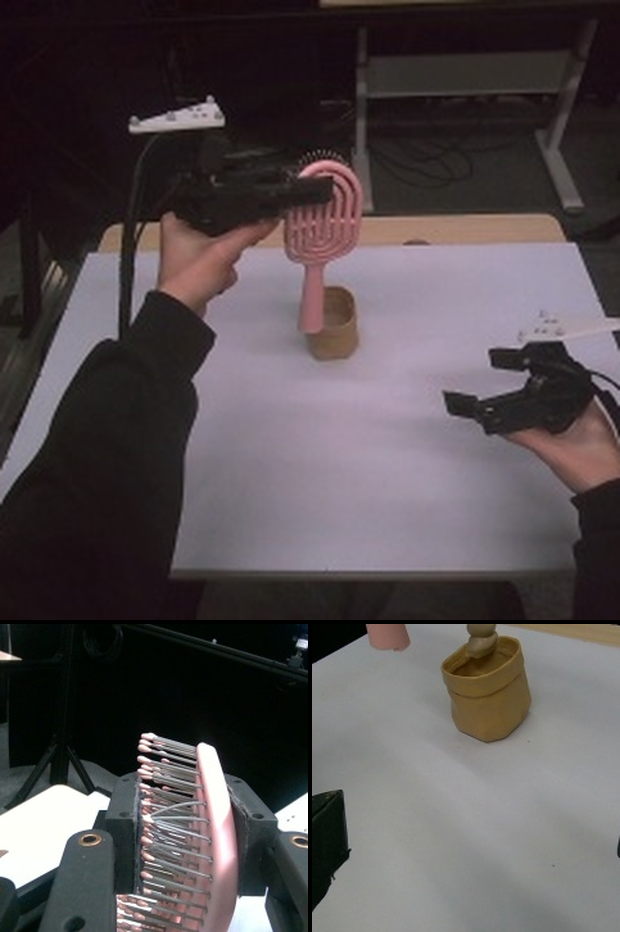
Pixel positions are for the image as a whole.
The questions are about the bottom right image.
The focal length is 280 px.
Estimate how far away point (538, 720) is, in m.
0.292
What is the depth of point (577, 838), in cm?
20.5
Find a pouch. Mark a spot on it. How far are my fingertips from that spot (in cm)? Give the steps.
Where the fingertips would meet: pixel (476, 794), depth ≈ 11.2 cm
Pouch: pixel (488, 689), depth ≈ 23.9 cm
Forward = object depth - fingertip depth = 23.9 - 11.2 = 12.7 cm
Right of the fingertips ≈ 2.1 cm
Down from the fingertips ≈ -8.2 cm
Distance = √(forward² + right² + down²) = √(12.7² + 2.1² + (-8.2)²) = 15.3 cm
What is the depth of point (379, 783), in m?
0.285
